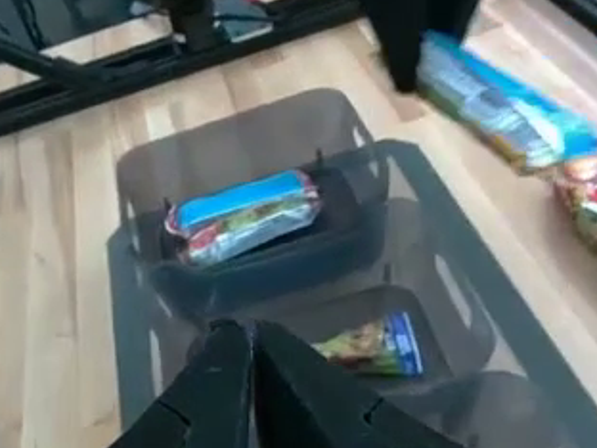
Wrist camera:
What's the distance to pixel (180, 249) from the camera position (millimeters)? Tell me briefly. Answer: 506 mm or so.
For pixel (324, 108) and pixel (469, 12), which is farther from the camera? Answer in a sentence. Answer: The more distant is pixel (324, 108).
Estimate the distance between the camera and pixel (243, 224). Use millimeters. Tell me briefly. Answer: 507 mm or so.
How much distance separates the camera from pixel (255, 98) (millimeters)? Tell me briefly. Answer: Roughly 677 mm from the viewpoint.
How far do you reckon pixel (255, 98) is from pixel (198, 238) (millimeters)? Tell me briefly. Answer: Somewhere around 228 mm.
